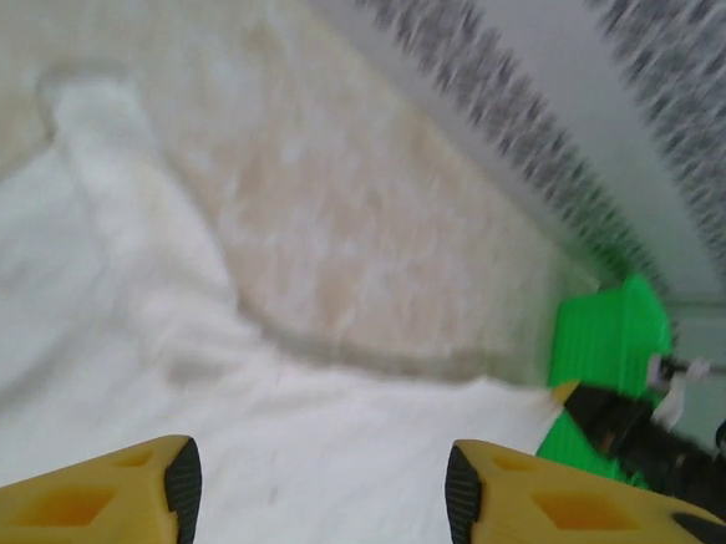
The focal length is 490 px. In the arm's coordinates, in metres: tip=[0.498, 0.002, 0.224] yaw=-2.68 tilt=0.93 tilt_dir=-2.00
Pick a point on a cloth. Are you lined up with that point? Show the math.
Cloth: at (87, 334)
Where the gripper would land if it went straight down: (19, 373)
Offset right in the picture ≈ 0.032 m
Offset up in the picture ≈ 0.019 m
Picture right, in the arm's axes = (cos(yaw), sin(yaw)) = (cos(-2.68), sin(-2.68)) = (-0.895, -0.445)
Picture up, in the arm's axes = (-sin(yaw), cos(yaw)) = (0.445, -0.895)
Move = offset right · picture right + offset up · picture up = 0.032 · (-0.895, -0.445) + 0.019 · (0.445, -0.895) = (-0.020, -0.031) m
Goal = tip + move = (0.498, 0.002) + (-0.020, -0.031) = (0.478, -0.029) m
Length of the move = √((-0.020)² + (-0.031)²) = 0.037 m
Lined up (within 0.02 m)? 0.037 ≥ 0.02, so no
